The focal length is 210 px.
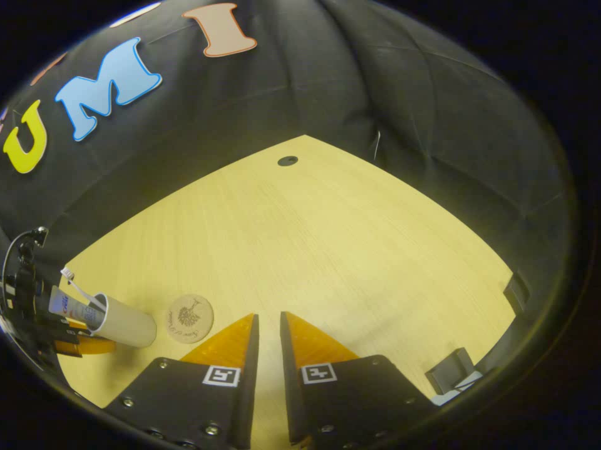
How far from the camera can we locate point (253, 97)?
0.491 meters

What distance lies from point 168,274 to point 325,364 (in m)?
0.356

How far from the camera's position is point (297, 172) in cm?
48.3

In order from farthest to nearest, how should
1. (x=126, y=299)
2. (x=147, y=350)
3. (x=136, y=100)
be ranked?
1. (x=136, y=100)
2. (x=126, y=299)
3. (x=147, y=350)

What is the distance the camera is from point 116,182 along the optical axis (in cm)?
45.2

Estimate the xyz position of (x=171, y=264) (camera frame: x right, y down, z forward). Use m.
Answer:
(-0.251, 0.089, 0.327)

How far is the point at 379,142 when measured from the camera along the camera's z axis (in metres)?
0.667

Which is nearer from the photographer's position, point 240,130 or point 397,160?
point 240,130

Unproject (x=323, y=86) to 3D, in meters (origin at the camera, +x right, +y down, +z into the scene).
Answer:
(0.104, -0.538, 0.535)

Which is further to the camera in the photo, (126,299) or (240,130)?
(240,130)

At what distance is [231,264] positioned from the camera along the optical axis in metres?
0.303

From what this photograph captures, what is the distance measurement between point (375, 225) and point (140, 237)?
22.58 inches

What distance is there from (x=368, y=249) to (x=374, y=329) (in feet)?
0.418

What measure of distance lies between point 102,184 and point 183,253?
500mm

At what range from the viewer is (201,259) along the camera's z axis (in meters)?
0.324

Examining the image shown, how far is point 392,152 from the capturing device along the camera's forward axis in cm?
63.1

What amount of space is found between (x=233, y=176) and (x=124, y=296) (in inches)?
18.45

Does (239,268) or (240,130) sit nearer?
(239,268)

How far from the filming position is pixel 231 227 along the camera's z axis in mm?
374

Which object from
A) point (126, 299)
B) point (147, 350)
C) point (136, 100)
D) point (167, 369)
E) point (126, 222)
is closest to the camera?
point (167, 369)

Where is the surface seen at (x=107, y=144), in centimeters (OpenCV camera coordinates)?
(-57.9, -30.1, 35.4)

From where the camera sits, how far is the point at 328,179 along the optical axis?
0.433m

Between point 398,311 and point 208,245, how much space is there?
33.8 centimetres
